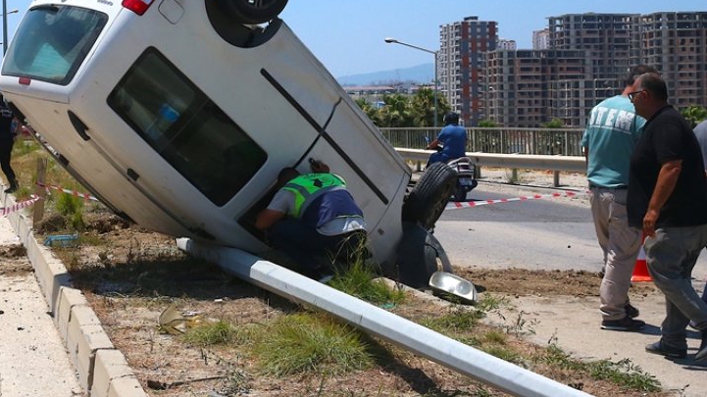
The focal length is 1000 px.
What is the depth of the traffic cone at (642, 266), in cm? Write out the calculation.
Opposite edges: (641, 246), (650, 282)
Actual span ≈ 34.5 cm
Span in the image = √((650 - 641)² + (282 - 246)²) = 37 px
Depth = focal length · actual span / span in the image = 1000 · 34.5 / 37 = 932.4 cm
